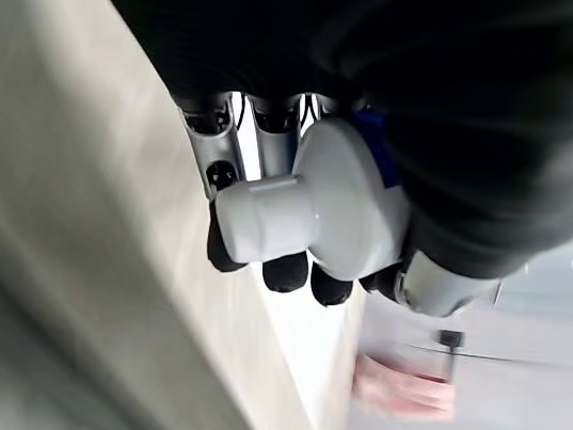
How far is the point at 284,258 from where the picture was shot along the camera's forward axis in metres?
0.13

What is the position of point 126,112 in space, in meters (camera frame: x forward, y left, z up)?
(0.200, 0.089, 0.057)

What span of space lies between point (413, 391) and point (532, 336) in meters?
0.35

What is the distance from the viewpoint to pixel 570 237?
7.0 centimetres

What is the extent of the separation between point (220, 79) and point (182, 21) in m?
0.02

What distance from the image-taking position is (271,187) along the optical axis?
0.371 ft

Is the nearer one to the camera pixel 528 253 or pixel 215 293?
pixel 528 253

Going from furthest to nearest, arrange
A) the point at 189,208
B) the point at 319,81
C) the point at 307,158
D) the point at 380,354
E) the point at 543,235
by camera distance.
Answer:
the point at 380,354, the point at 189,208, the point at 307,158, the point at 319,81, the point at 543,235

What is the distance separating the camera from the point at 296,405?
0.43 meters

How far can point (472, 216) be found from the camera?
0.215 ft

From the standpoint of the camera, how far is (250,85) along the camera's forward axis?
106 mm

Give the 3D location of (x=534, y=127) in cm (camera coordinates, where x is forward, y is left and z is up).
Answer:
(4.7, -3.6, 1.3)

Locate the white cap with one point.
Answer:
[287,212]

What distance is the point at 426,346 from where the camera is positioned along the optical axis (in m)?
0.87

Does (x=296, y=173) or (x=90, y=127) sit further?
(x=90, y=127)

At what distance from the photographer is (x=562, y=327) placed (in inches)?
29.24

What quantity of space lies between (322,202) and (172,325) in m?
0.22

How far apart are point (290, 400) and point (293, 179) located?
381 mm
